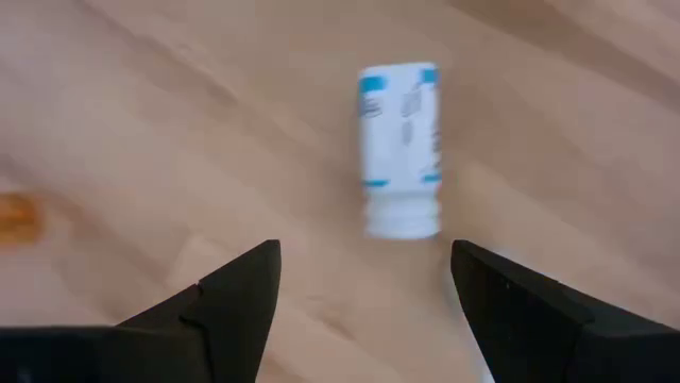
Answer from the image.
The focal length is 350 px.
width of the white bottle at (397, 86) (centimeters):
3.5
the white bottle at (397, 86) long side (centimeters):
8.1
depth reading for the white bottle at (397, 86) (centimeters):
15.6
